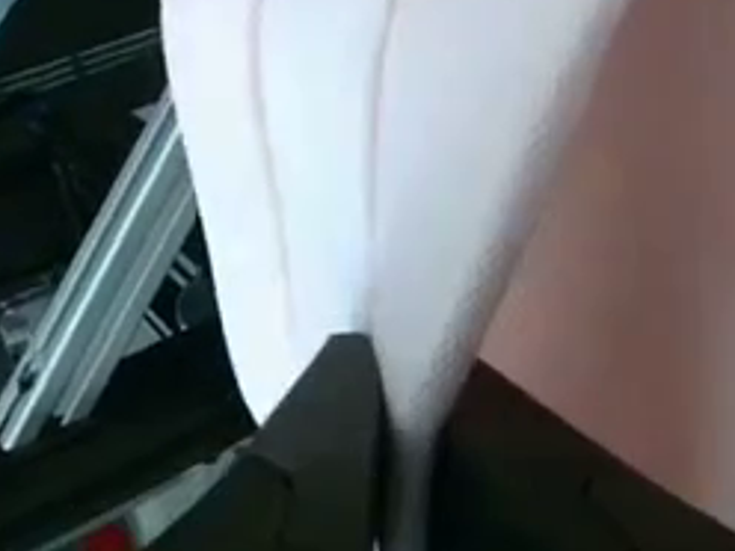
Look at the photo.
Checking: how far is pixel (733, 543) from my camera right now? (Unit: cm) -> 6.5 cm
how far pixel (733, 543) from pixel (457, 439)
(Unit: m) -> 0.023 m
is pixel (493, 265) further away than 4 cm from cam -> yes
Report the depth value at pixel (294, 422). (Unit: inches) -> 3.2 in
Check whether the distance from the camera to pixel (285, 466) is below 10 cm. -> yes
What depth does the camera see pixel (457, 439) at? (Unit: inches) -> 3.2 in
